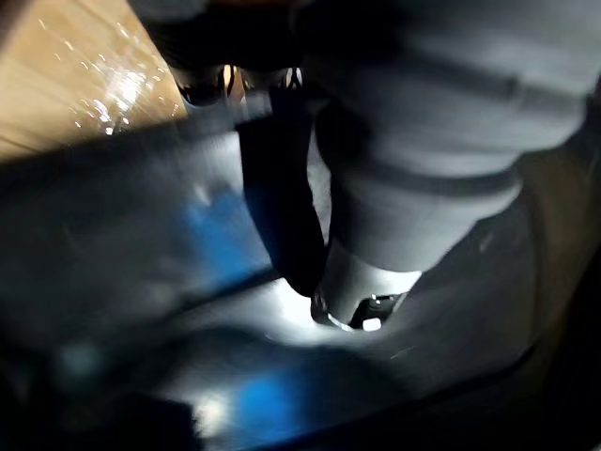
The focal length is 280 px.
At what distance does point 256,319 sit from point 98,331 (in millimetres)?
78

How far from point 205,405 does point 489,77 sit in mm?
184

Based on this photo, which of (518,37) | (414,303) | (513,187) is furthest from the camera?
(414,303)

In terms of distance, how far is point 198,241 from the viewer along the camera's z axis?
135 millimetres

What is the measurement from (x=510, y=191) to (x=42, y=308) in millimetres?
204

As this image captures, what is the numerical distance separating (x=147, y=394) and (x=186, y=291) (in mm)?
60

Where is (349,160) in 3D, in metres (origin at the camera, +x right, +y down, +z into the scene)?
(0.010, -0.018, 0.071)

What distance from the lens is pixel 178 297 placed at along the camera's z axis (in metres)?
0.139

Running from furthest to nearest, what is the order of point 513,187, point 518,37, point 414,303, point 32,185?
point 414,303
point 32,185
point 513,187
point 518,37

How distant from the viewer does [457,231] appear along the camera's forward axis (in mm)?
80

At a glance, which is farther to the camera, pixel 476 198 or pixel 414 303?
pixel 414 303

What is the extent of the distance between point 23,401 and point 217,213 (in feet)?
0.454

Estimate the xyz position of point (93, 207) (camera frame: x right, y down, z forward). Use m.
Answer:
(-0.100, -0.012, 0.132)

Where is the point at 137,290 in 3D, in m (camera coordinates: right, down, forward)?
(-0.084, 0.028, 0.139)

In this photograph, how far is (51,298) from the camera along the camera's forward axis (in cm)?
14.2

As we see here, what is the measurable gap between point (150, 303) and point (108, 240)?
3.6 centimetres

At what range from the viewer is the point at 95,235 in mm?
133

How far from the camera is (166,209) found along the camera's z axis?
5.27 inches

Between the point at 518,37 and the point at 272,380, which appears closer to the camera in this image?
the point at 518,37

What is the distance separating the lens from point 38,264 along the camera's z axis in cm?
13.7

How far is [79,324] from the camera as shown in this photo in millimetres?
142

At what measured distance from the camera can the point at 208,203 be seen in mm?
134
